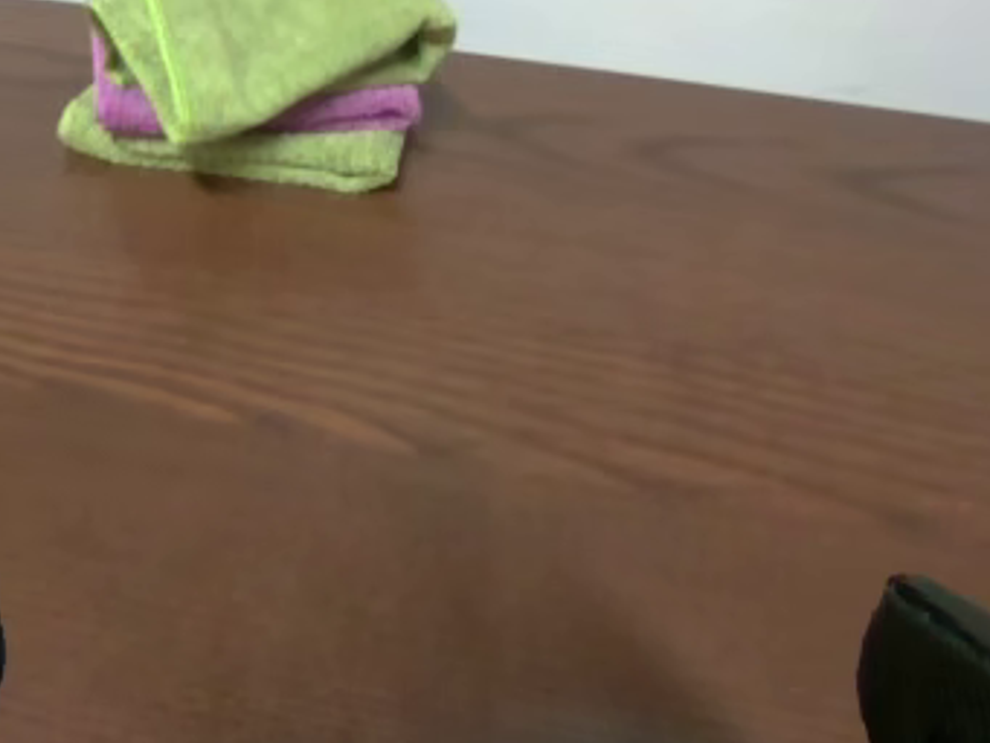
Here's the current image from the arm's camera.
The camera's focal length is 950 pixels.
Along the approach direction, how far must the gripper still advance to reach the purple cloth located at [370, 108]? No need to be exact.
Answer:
About 15 inches along the axis.
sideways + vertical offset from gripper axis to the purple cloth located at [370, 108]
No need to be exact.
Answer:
Go 1 inch to the left and 2 inches down.
